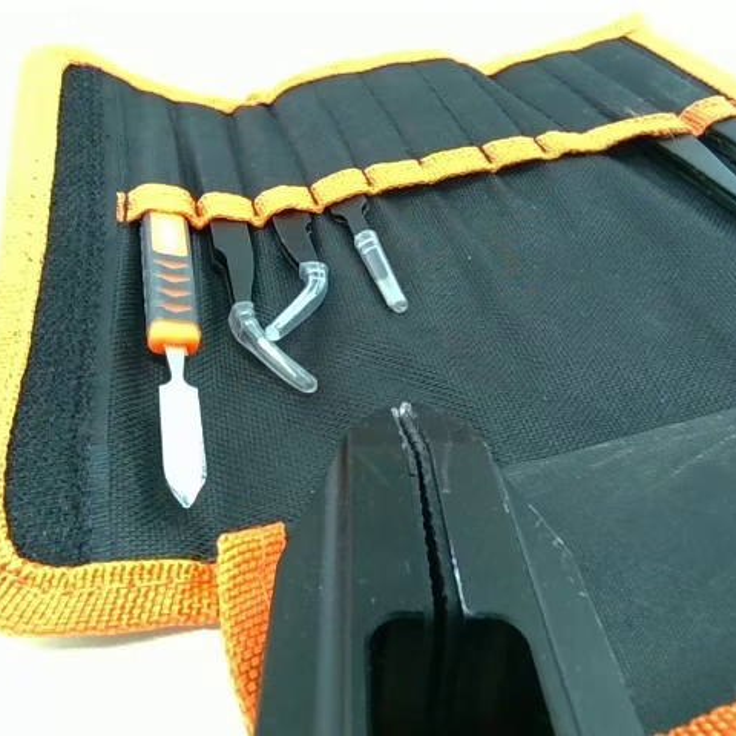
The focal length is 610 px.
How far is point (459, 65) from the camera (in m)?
0.188
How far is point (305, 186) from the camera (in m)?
0.151
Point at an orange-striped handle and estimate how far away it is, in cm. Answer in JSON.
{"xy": [167, 253], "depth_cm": 12.7}
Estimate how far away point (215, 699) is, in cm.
7.7
